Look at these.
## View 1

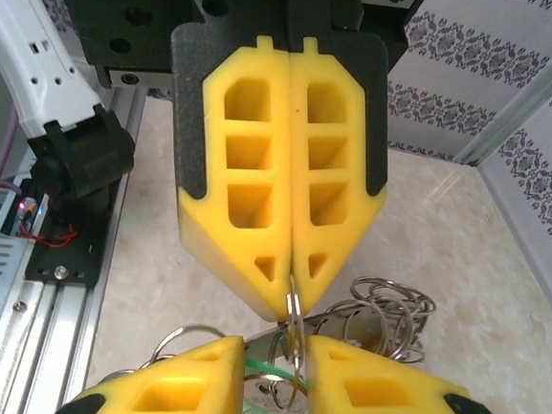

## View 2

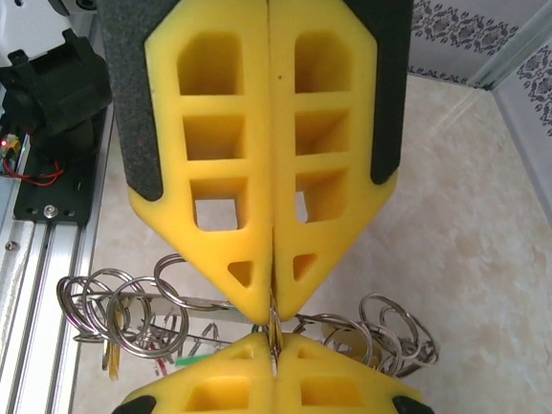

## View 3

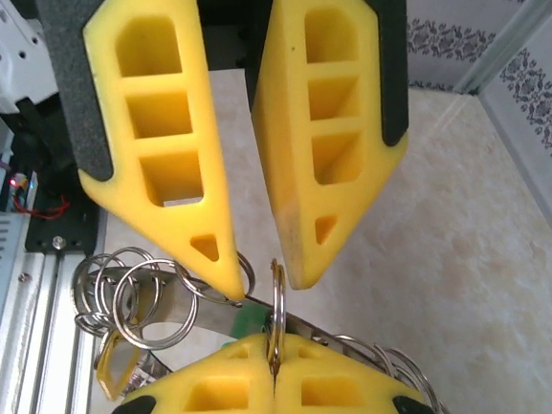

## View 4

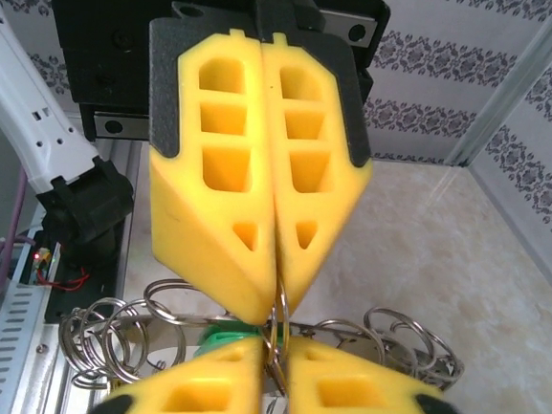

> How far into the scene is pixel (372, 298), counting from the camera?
21.7 inches
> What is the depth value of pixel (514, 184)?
31.2 inches
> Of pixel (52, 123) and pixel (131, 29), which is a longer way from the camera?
Pixel (52, 123)
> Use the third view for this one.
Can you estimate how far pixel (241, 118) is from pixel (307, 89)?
21.2 inches
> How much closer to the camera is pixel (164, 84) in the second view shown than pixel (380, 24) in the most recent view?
2.7 inches
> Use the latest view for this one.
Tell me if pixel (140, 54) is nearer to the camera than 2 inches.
No
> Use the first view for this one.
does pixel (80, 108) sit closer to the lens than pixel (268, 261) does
No
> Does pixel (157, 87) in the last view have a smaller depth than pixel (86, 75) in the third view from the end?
Yes
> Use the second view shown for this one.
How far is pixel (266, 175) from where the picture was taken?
2.7 inches
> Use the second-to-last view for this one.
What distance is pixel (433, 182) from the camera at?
24.8 inches
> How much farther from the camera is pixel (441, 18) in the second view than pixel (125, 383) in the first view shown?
24.9 inches
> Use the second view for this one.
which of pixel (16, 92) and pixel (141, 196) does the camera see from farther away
Pixel (16, 92)
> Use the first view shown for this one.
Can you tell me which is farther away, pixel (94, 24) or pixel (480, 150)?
Pixel (480, 150)
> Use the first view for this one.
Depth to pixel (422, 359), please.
19.1 inches
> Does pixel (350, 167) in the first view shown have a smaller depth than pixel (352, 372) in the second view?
No
